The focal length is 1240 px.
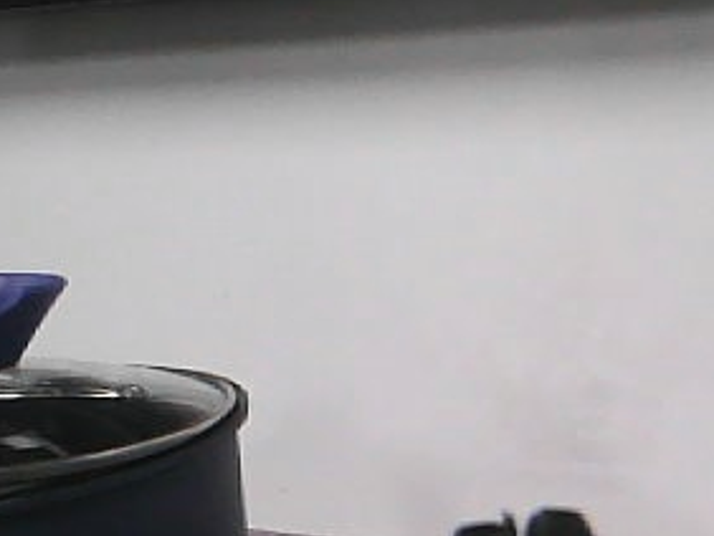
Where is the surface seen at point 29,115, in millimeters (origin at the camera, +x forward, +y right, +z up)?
(772, -192, 91)

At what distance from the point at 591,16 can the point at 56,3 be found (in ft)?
0.900

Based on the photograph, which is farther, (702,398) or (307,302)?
(307,302)

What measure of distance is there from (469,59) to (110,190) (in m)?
0.246

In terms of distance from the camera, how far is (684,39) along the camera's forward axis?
55.7 cm

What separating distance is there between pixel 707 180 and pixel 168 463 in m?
0.292

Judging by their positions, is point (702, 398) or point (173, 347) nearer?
point (702, 398)

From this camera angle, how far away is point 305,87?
0.670 meters

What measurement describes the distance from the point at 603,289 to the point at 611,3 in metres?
0.137

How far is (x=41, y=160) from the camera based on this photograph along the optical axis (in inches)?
30.43

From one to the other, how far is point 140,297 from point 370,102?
196mm

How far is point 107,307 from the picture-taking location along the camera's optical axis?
765 mm

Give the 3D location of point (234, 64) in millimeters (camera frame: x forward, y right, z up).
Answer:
(691, -66, 111)

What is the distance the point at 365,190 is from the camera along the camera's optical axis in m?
0.659

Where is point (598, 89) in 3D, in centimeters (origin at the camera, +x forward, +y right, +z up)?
(58.3, 11.5, 8.5)

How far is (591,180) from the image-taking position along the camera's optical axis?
1.939 ft

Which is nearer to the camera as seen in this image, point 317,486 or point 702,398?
point 702,398

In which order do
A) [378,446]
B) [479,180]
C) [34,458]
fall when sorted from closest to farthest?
[34,458], [479,180], [378,446]

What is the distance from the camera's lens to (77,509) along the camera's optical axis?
37.8 centimetres

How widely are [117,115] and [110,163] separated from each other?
0.029 metres

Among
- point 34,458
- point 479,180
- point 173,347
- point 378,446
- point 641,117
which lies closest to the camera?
point 34,458

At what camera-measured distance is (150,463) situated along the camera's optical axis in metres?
0.392

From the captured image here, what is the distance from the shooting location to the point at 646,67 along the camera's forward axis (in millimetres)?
568
